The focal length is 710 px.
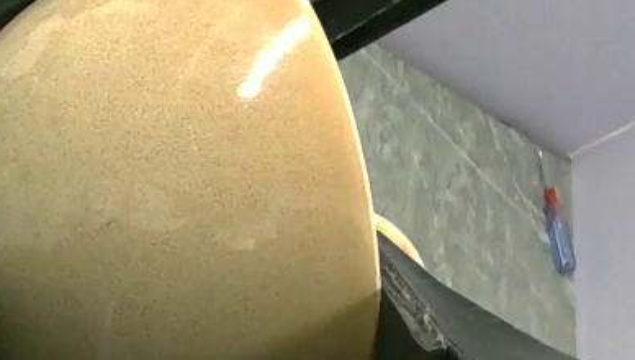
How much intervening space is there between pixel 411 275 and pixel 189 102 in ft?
0.14

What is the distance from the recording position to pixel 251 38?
0.10 m

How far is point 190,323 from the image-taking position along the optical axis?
102mm

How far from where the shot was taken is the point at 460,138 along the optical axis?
2.820 feet

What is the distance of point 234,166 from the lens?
4.02 inches

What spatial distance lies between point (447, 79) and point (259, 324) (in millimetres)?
852

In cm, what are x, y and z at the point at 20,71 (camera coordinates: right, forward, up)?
(-4.7, 10.7, 1.7)

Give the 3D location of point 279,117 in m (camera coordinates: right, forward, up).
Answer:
(-0.006, 0.104, 0.009)

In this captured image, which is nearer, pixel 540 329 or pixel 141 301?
pixel 141 301

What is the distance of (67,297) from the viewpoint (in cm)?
9.9

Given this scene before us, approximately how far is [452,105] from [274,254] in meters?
0.80

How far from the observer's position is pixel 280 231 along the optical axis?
0.338 feet

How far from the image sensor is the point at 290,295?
101 mm

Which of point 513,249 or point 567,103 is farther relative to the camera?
point 567,103

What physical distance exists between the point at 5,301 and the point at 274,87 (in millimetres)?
51

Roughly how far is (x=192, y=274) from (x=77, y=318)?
1.8 cm

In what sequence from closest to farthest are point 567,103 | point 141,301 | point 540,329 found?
1. point 141,301
2. point 540,329
3. point 567,103

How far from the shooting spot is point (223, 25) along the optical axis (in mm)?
106

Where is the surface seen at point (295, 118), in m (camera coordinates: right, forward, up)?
(-0.004, 0.104, 0.009)

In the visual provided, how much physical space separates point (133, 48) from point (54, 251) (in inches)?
1.29

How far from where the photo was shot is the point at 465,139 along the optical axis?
0.86 m

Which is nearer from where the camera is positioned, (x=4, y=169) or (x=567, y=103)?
(x=4, y=169)

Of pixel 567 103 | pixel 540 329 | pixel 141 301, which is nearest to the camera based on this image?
pixel 141 301
